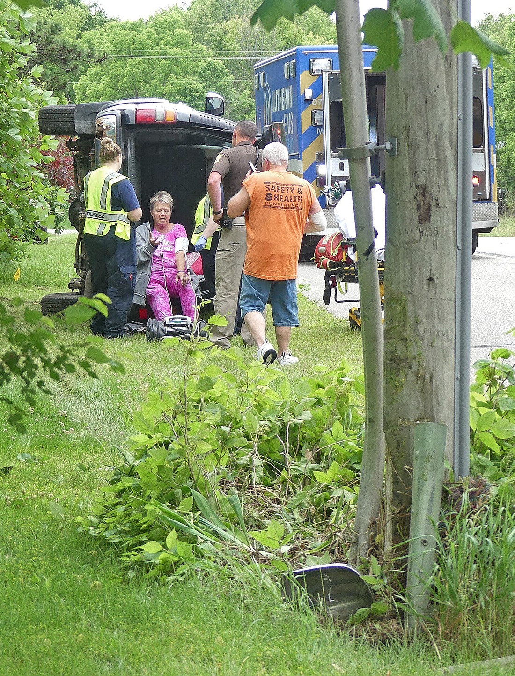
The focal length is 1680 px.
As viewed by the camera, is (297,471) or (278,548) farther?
(297,471)

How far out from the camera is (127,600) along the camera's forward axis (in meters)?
5.64

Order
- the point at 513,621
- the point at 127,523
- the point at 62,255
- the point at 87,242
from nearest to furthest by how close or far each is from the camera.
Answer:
1. the point at 513,621
2. the point at 127,523
3. the point at 87,242
4. the point at 62,255

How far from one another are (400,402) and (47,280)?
25462 mm

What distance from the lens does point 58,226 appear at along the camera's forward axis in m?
24.7

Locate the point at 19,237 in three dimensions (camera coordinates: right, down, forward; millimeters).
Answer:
(-3574, -1511, 25203)

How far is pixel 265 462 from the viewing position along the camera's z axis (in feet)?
24.9

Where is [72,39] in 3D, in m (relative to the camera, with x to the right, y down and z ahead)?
(-5.94, -9.60, 53.97)

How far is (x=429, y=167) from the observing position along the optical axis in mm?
5461

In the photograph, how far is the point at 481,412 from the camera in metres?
6.95

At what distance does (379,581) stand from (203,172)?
17136 mm

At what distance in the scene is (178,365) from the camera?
1354 centimetres

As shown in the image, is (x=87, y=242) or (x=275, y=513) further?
(x=87, y=242)

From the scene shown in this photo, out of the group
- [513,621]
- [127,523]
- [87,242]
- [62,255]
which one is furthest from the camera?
[62,255]

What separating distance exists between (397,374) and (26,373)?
2074 mm

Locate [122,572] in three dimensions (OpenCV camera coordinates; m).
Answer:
(-0.50, 0.87, 6.27)

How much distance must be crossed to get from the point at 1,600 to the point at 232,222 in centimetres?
1080

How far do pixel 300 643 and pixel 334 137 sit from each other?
89.5 ft

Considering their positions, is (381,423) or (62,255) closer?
(381,423)

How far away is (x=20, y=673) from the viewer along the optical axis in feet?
15.8

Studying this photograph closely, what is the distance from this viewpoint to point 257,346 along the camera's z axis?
53.6ft

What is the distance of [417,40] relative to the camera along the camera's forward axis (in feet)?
11.6

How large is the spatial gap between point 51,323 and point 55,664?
143 cm
